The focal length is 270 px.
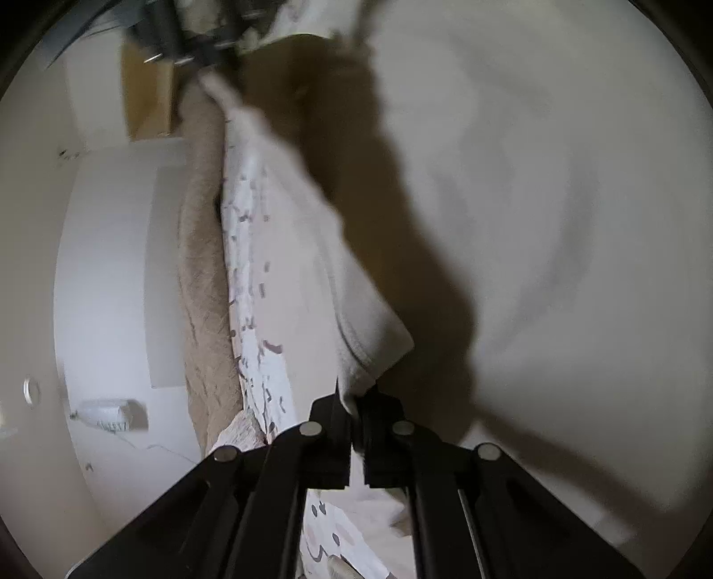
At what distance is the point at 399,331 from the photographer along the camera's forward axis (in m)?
0.104

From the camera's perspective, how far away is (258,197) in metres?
0.456

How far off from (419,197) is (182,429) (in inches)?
52.39

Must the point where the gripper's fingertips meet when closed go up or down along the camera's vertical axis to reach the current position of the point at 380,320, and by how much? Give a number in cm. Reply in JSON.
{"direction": "up", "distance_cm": 2.8}

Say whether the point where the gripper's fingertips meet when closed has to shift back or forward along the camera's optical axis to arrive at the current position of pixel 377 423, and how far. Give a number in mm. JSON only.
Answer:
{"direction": "back", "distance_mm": 45}

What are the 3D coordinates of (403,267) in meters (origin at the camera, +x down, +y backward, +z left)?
(-0.017, -0.130, -0.025)

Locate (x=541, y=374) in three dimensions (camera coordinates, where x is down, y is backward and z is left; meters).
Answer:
(0.025, -0.075, -0.065)

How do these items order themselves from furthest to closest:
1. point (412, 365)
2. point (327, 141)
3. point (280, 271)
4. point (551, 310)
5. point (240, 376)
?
point (240, 376)
point (280, 271)
point (327, 141)
point (412, 365)
point (551, 310)

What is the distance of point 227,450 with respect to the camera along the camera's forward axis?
6.5 centimetres

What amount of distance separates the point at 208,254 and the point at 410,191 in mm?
993

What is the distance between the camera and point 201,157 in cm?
94.3

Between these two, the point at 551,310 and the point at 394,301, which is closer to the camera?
the point at 551,310

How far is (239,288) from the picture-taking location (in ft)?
2.309

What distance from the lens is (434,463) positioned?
63 millimetres

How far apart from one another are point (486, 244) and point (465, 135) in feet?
0.153

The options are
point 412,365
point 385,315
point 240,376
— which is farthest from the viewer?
point 240,376

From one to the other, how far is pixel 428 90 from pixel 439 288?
0.097 m

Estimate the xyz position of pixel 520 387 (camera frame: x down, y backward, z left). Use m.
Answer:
(0.031, -0.082, -0.061)

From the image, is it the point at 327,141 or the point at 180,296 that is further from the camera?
the point at 180,296

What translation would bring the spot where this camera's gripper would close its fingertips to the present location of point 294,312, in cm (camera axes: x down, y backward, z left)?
(-2.3, -17.8, 6.7)

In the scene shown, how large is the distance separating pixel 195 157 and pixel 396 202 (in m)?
1.274

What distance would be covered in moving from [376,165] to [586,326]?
12.8 centimetres

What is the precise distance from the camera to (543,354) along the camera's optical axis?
74 millimetres

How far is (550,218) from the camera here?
67mm

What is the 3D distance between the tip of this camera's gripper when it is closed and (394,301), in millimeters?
42

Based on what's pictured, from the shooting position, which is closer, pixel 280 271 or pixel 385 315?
pixel 385 315

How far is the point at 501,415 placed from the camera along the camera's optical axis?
89 millimetres
